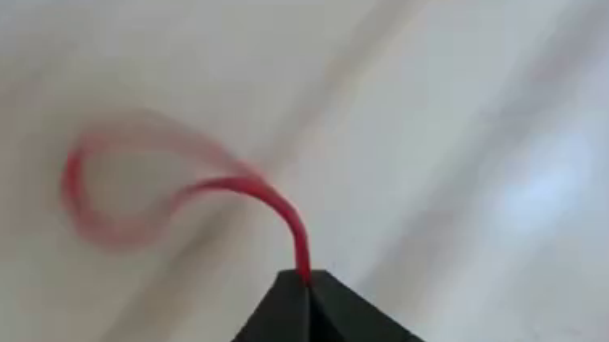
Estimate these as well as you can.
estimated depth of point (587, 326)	20.0 cm
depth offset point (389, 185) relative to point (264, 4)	2.6 cm
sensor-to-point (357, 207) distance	14.1 cm
